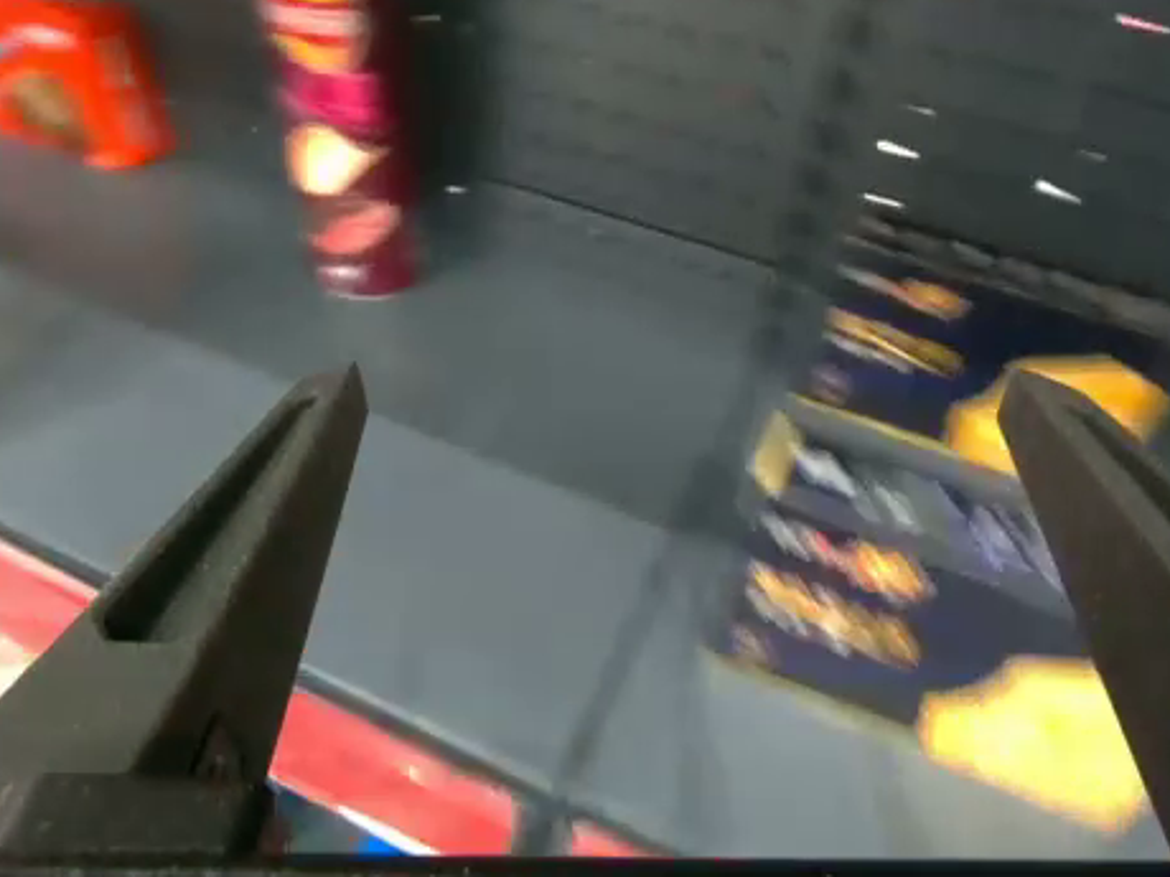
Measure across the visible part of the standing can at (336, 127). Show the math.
Physical size: about 6.1 cm
Endpoints: (287, 133), (408, 119)
Size in the image = sqrt((408 - 287)^2 + (133 - 119)^2) = 122 px
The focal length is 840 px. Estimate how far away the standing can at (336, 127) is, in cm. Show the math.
Distance from the camera = focal length * physical size / size in the image = 840 * 6.1 / 122 = 42.0 cm
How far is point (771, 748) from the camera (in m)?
0.325
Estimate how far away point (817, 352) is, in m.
0.458
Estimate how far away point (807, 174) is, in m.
0.432
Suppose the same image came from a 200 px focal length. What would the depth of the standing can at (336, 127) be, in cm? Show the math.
Distance from the camera = focal length * physical size / size in the image = 200 * 6.1 / 122 = 10.0 cm
